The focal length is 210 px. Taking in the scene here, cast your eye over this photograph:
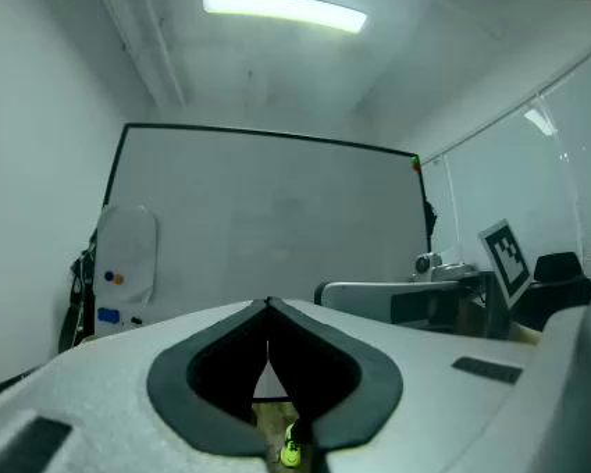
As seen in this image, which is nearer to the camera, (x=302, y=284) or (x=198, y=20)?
(x=302, y=284)

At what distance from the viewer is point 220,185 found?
62.1 cm

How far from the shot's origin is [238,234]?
2.049ft

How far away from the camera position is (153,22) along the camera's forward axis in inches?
42.83

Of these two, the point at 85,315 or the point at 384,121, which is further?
the point at 384,121

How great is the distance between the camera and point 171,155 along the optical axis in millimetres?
583

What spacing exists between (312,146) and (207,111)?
2800 mm

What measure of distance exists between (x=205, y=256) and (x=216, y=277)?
7.0 cm

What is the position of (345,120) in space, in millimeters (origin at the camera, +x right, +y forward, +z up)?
(905, 3211, 1914)

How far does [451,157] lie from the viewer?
6.612 feet

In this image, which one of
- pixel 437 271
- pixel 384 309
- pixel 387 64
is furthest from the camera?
pixel 387 64

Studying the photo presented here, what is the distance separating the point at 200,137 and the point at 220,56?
2.289 metres

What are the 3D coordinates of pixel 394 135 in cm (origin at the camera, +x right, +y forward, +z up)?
(159.2, 296.3, 149.9)

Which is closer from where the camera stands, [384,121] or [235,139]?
[235,139]

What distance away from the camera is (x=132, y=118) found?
1.997m

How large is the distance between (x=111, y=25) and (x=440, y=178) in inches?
161.55

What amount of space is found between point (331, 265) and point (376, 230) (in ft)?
0.694

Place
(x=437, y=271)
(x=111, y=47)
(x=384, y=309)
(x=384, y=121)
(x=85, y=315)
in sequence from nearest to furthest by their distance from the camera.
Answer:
(x=384, y=309)
(x=437, y=271)
(x=85, y=315)
(x=111, y=47)
(x=384, y=121)

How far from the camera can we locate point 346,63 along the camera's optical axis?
2138 mm

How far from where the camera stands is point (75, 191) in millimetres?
1320

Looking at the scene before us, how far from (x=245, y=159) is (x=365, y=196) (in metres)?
0.446

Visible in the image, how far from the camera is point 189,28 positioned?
4.603ft

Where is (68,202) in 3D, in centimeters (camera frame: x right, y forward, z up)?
(-206.2, 125.6, 21.4)
